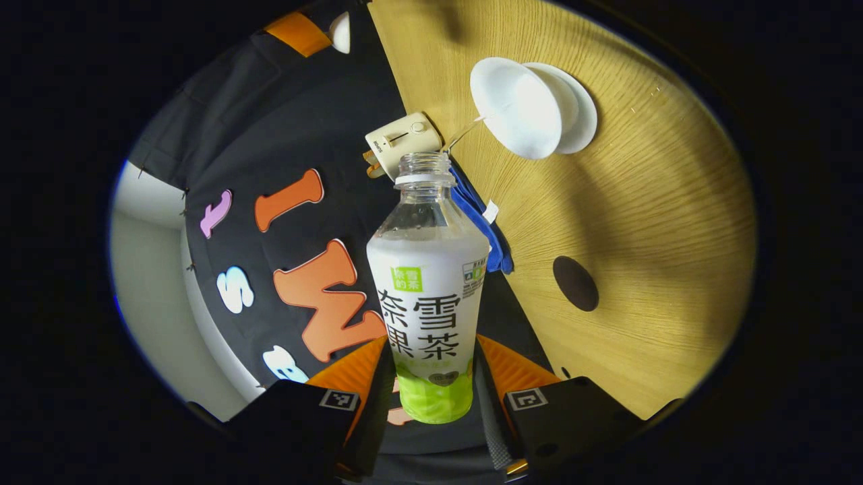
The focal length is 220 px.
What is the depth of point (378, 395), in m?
0.076
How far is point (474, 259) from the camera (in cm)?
8.7
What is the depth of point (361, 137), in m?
0.595
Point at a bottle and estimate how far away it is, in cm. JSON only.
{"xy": [427, 250], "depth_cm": 8.1}
